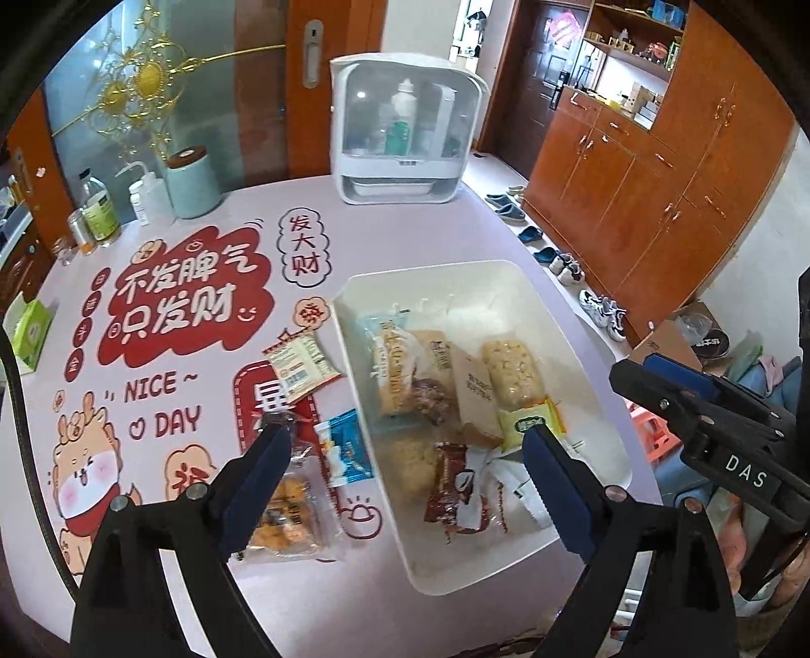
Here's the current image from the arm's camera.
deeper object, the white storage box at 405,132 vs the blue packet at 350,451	white storage box
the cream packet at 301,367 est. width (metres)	0.059
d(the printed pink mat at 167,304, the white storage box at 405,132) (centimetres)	49.2
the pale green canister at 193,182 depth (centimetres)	43.6
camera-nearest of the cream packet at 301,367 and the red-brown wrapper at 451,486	red-brown wrapper
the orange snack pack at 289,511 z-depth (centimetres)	22.8
